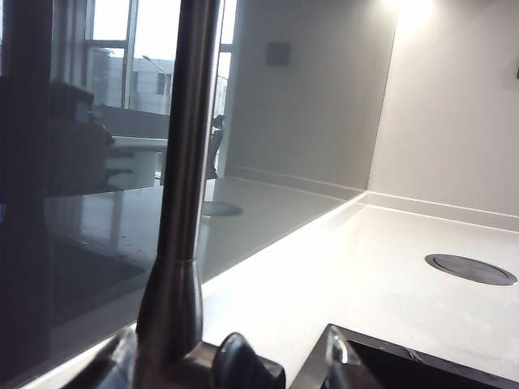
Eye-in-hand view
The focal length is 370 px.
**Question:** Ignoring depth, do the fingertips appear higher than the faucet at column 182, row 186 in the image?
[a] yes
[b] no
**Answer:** b

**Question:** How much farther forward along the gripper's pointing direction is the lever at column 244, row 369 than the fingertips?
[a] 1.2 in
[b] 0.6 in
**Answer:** a

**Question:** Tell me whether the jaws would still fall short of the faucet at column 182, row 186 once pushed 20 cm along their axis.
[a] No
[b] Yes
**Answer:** a

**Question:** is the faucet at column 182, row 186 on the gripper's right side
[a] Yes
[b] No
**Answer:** b

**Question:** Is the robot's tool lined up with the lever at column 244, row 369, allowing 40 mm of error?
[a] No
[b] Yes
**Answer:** a

